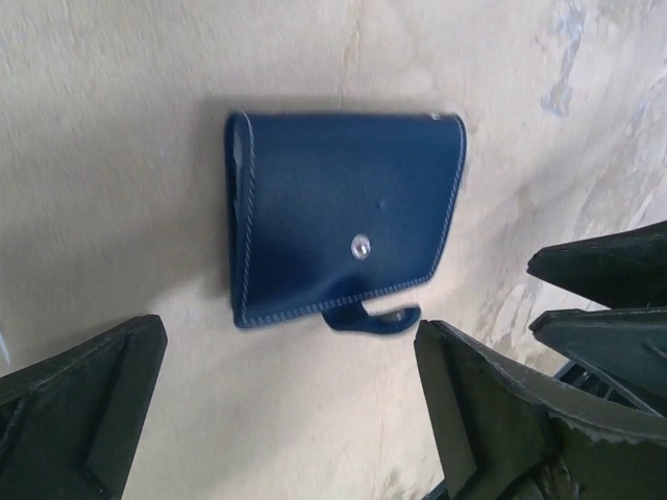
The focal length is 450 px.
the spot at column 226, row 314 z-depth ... 169 mm
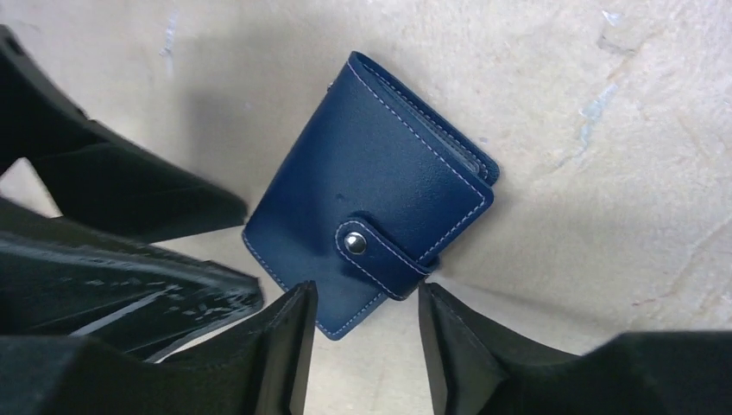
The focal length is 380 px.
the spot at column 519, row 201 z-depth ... 141 mm
